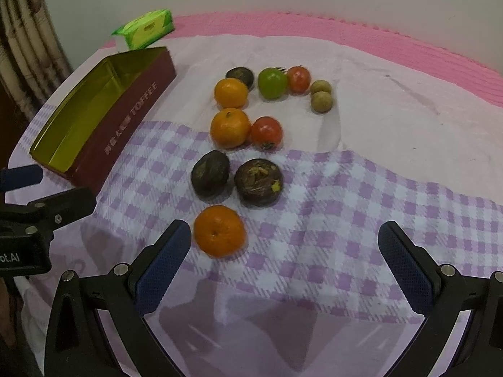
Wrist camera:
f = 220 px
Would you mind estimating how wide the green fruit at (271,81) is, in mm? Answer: 34 millimetres.
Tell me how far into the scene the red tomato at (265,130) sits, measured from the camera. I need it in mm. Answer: 200 millimetres.
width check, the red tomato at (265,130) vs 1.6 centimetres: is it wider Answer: Yes.
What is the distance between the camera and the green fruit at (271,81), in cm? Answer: 24.1 centimetres.
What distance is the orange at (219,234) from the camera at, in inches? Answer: 5.5 inches.
